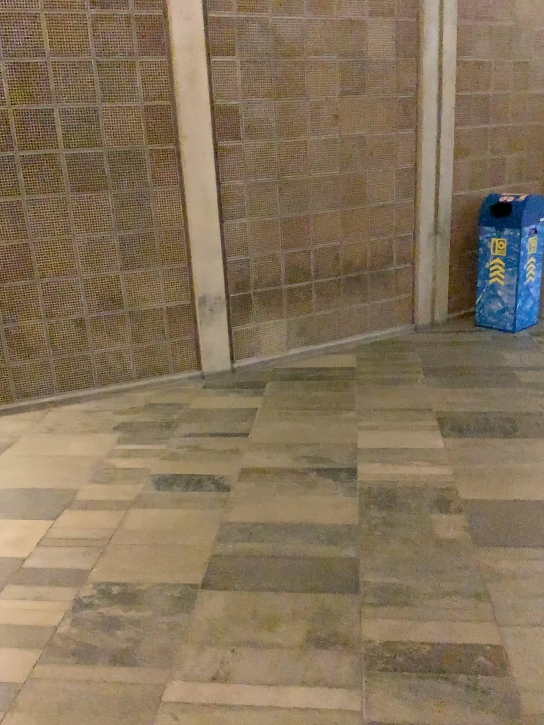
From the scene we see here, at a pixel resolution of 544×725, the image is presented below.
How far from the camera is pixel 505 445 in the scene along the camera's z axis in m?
3.47

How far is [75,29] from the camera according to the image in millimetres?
3836

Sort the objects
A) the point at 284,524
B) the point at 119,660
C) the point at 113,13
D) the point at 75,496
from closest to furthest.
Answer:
the point at 119,660
the point at 284,524
the point at 75,496
the point at 113,13

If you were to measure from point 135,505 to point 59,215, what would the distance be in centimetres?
197

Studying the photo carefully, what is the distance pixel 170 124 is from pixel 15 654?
123 inches

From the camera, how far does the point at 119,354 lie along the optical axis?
4.51m

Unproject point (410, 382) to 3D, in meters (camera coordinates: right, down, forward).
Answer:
(0.91, 0.13, 4.39)

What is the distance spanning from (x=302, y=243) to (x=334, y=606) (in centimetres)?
302

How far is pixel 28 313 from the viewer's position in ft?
13.8

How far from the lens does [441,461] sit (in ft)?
11.0

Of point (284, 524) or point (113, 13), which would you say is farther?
point (113, 13)

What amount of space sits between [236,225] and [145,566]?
2.59m

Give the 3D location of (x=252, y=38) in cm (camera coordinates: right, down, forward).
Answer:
(-13, -208, 427)

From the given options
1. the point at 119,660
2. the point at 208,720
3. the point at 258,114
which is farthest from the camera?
the point at 258,114

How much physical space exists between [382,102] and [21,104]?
249 cm

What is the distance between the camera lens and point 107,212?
420 cm

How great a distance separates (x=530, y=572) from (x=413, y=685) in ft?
2.40

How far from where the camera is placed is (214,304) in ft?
15.3

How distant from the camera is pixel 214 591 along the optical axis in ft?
8.22

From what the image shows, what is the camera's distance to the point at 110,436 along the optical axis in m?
3.88

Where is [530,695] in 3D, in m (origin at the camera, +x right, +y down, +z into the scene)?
(0.76, 0.97, 1.97)

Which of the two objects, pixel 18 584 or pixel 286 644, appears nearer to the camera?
pixel 286 644

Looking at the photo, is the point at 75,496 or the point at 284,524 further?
the point at 75,496
